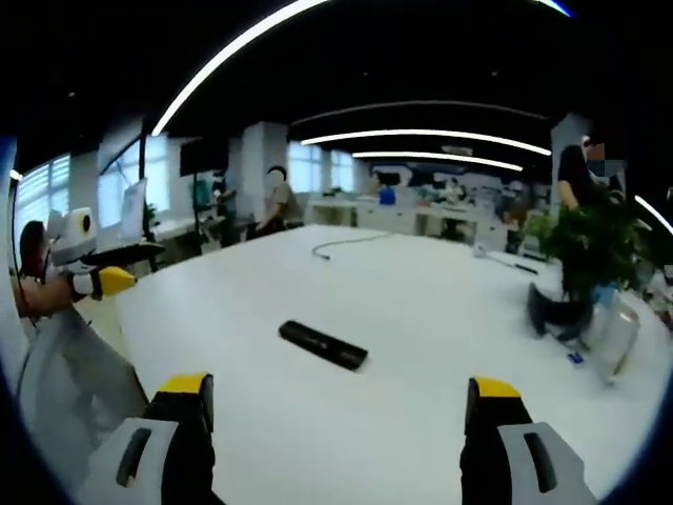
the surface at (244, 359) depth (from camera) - 287 mm.
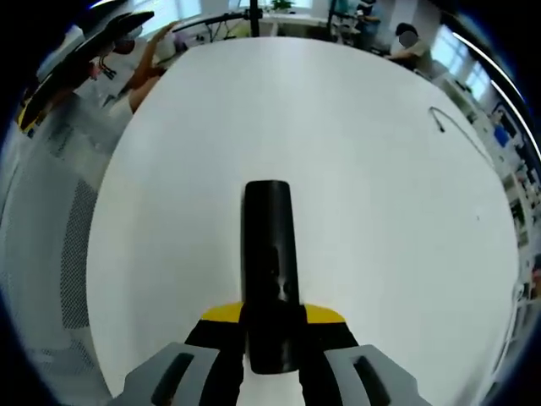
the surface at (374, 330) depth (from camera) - 111 mm.
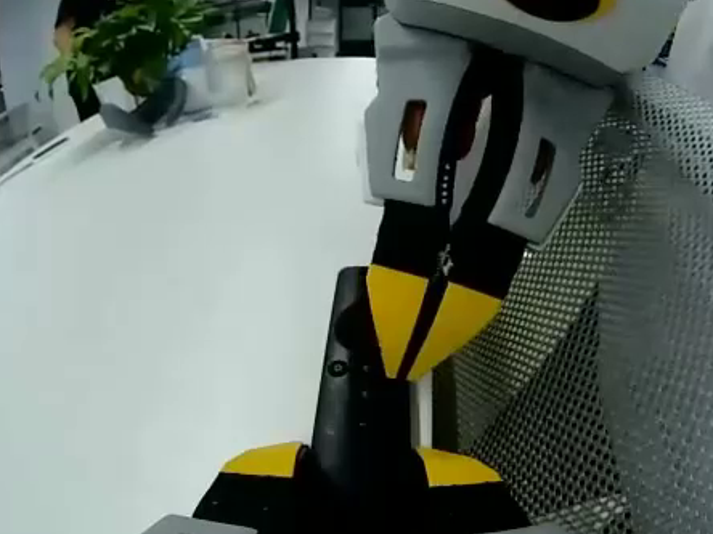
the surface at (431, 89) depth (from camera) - 94 mm.
